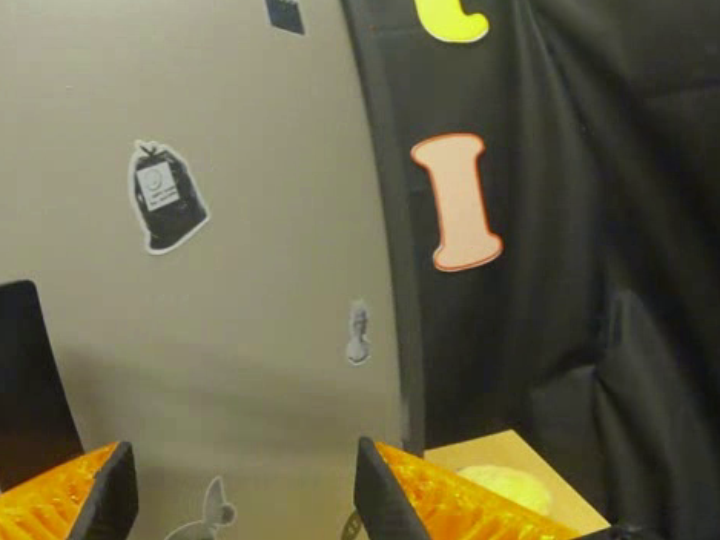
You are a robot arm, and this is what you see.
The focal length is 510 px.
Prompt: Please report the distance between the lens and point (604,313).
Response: About 98.7 cm.

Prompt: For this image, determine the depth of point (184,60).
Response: It's roughly 19.5 cm from the lens.

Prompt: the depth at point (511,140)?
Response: Estimated at 98.6 cm.

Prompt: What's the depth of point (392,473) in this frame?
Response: Looks like 12.2 cm.

